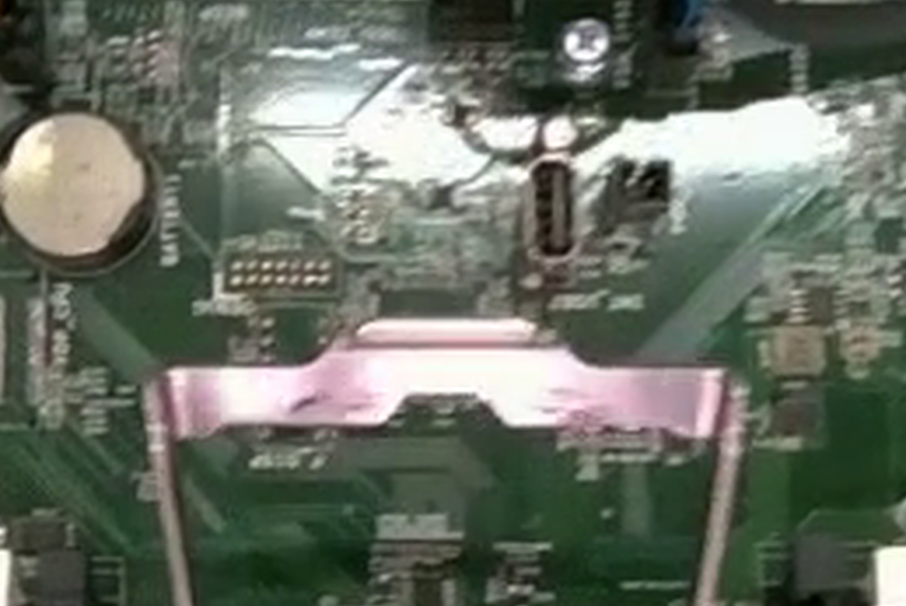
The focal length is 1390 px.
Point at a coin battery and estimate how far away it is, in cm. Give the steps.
Position in the image: (78, 190)
Opposite edges: (75, 113), (75, 271)
Span in pixels = 271 − 113 = 158 px
Real span ≈ 2.2 cm
Distance = focal length × real span / span in pixels = 1390 × 2.2 / 158 = 19.4 cm
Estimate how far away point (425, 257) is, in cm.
19.4
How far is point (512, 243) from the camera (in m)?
0.194
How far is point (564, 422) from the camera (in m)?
0.191
